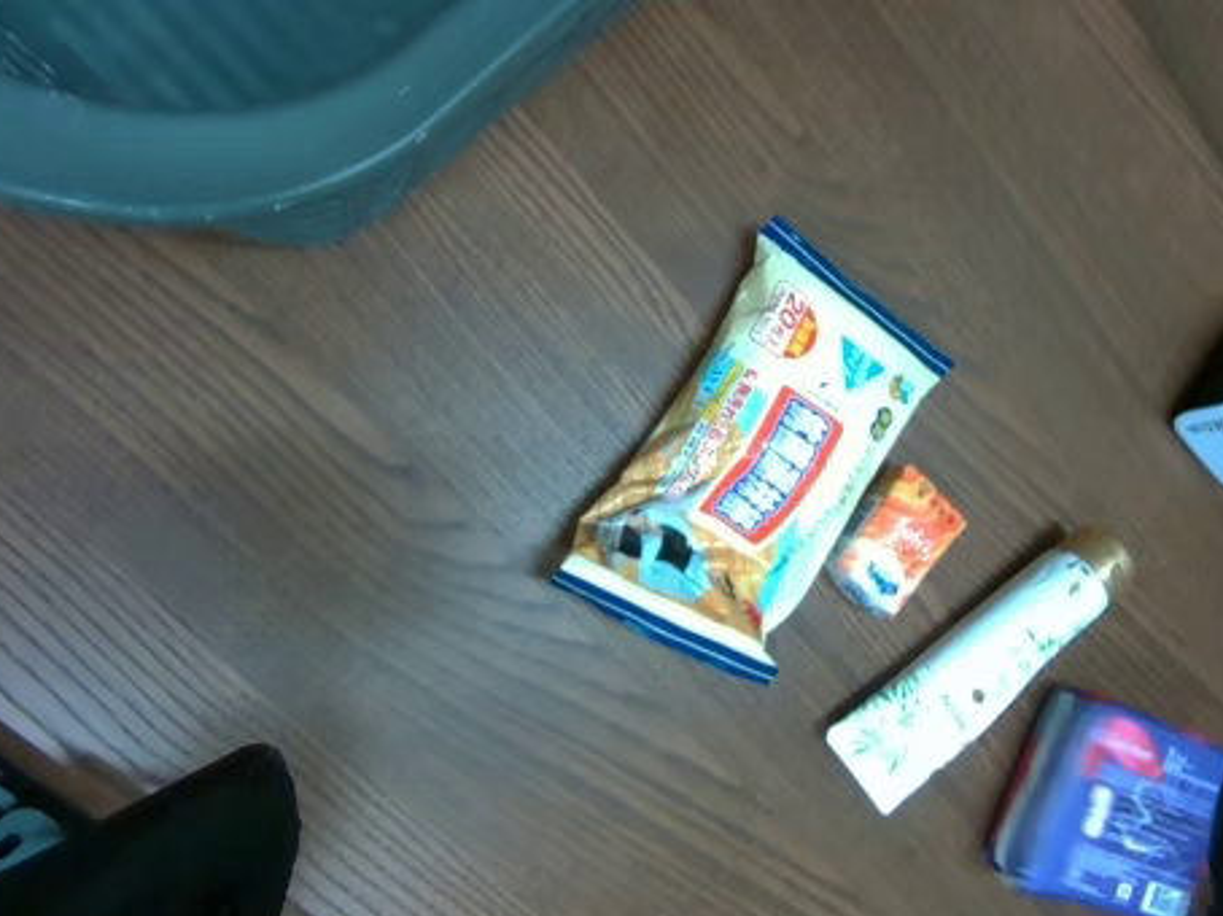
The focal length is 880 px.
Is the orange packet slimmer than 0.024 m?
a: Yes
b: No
b
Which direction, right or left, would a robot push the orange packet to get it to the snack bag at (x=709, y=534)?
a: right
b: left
b
